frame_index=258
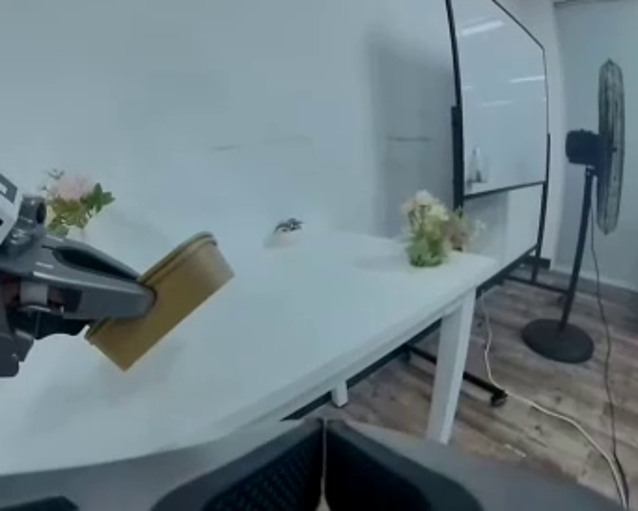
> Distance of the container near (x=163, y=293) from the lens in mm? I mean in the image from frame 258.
233 mm
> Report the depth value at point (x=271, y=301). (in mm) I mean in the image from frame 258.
480 mm
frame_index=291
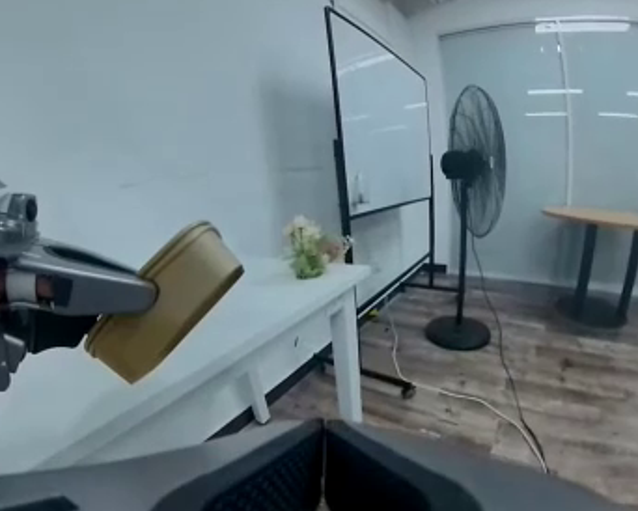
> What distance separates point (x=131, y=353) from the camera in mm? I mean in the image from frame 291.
199 mm
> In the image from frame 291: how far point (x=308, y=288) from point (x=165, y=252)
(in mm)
414 mm
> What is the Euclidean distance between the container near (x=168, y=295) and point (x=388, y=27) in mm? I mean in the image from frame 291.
2775 mm
